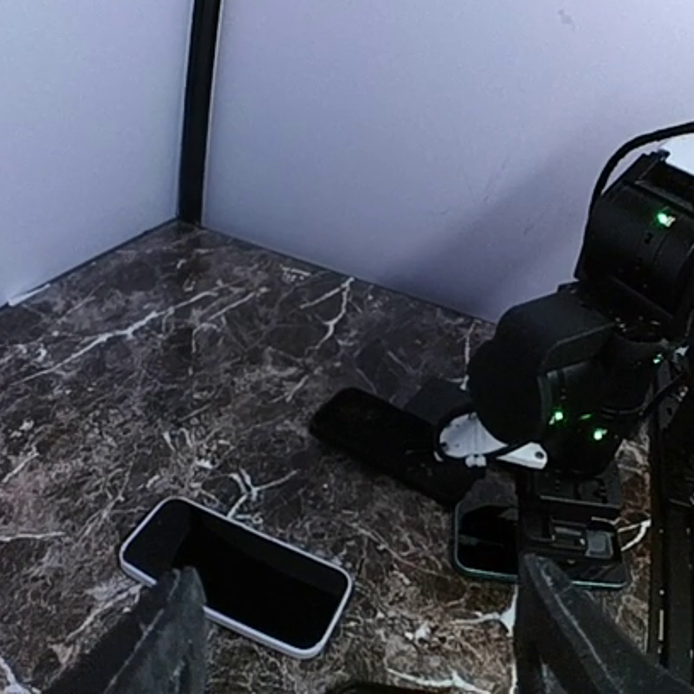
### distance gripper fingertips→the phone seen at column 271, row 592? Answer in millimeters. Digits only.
299

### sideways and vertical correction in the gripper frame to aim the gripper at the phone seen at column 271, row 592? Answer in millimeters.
left 54; down 237

